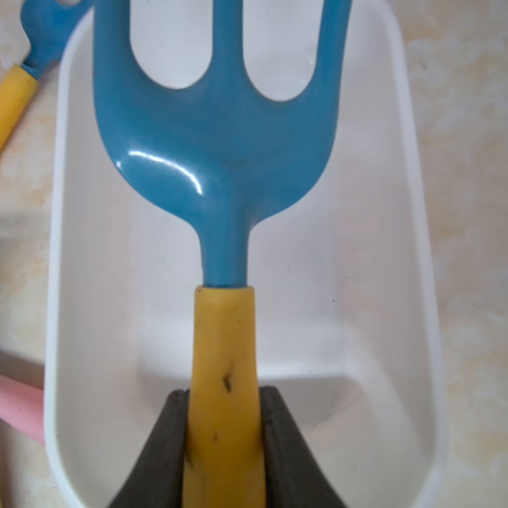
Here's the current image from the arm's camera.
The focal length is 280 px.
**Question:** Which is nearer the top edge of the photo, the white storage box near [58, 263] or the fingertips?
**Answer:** The white storage box near [58, 263] is nearer the top of the photo than the fingertips.

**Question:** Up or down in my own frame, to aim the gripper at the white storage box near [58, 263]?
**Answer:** It's up in the gripper's frame.

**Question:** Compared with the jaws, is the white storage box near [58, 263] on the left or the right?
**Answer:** Going by the photo, left.

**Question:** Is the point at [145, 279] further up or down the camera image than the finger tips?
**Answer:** In the camera image, the point at [145, 279] appears further up.

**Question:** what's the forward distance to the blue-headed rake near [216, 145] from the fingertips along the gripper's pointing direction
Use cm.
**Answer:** The blue-headed rake near [216, 145] is 3.2 centimetres ahead.

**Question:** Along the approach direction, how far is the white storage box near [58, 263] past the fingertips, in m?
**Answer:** Roughly 0.051 metres ahead of the tips.

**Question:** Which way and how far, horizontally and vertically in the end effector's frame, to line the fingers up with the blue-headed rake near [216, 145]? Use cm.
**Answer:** Shift 0.2 centimetres to the left and 7.5 centimetres up.

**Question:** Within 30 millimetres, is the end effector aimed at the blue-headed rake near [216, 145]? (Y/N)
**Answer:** N

